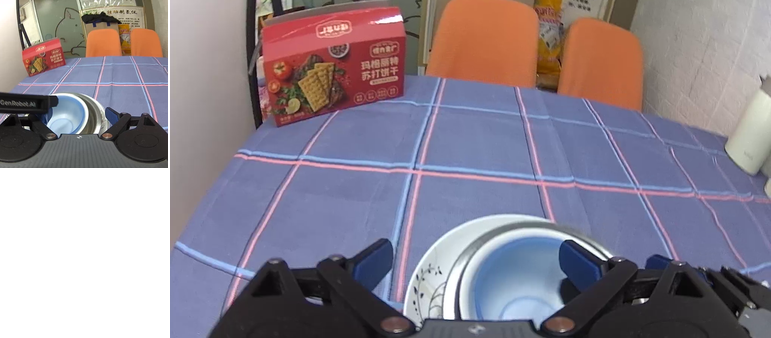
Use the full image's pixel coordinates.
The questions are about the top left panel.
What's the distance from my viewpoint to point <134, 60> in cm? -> roughly 43.3 centimetres
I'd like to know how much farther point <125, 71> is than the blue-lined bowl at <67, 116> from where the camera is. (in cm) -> roughly 16.6 centimetres
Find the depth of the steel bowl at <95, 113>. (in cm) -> roughly 15.1 centimetres
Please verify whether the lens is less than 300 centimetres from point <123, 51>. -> yes
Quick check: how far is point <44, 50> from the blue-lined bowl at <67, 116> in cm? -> roughly 39.4 centimetres
